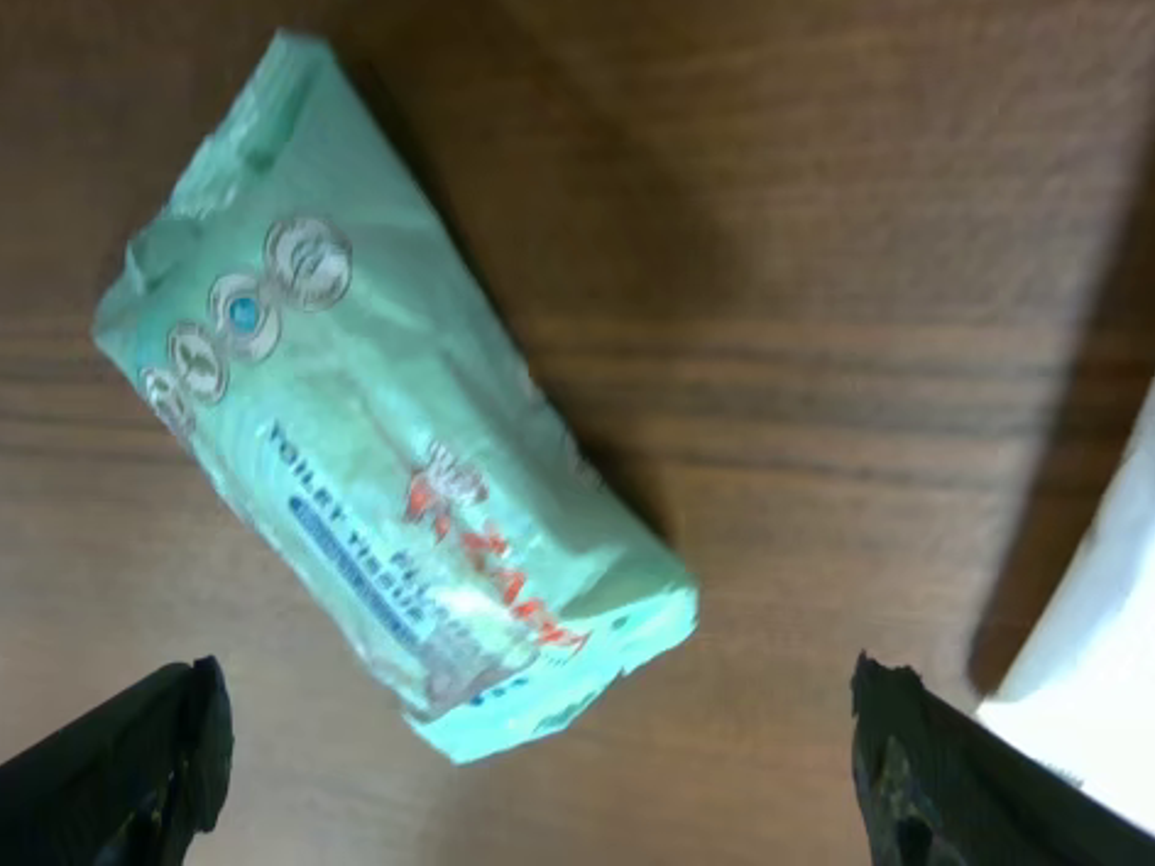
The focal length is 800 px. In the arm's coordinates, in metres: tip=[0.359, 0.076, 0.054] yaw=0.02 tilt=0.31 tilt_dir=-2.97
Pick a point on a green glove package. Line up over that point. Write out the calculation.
Green glove package: at (297, 326)
Spot straight below the gripper: (585, 557)
Error right in the picture ≈ -0.046 m
Error up in the picture ≈ 0.033 m
Picture right, in the arm's axes = (cos(yaw), sin(yaw)) = (cos(0.02), sin(0.02)) = (1.000, 0.020)
Picture up, in the arm's axes = (-sin(yaw), cos(yaw)) = (-0.020, 1.000)
Move = error right * picture right + error up * picture up = -0.046 * (1.000, 0.020) + 0.033 * (-0.020, 1.000) = (-0.047, 0.032) m
Goal = tip + move = (0.359, 0.076) + (-0.047, 0.032) = (0.312, 0.108) m
Distance to move = sqrt((-0.047)^2 + 0.032^2) = 0.057 m
Lined up before moving (within 0.02 m)? 0.057 >= 0.02, so no
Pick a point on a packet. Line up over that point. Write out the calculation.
Packet: at (1151, 698)
Spot straight below the gripper: (585, 557)
Error right in the picture ≈ 0.085 m
Error up in the picture ≈ -0.017 m
Picture right, in the arm's axes = (cos(yaw), sin(yaw)) = (cos(0.02), sin(0.02)) = (1.000, 0.020)
Picture up, in the arm's axes = (-sin(yaw), cos(yaw)) = (-0.020, 1.000)
Move = error right * picture right + error up * picture up = 0.085 * (1.000, 0.020) + (-0.017) * (-0.020, 1.000) = (0.085, -0.015) m
Goal = tip + move = (0.359, 0.076) + (0.085, -0.015) = (0.444, 0.061) m
Distance to move = sqrt(0.085^2 + (-0.015)^2) = 0.086 m
Lined up before moving (within 0.02 m)? 0.086 >= 0.02, so no
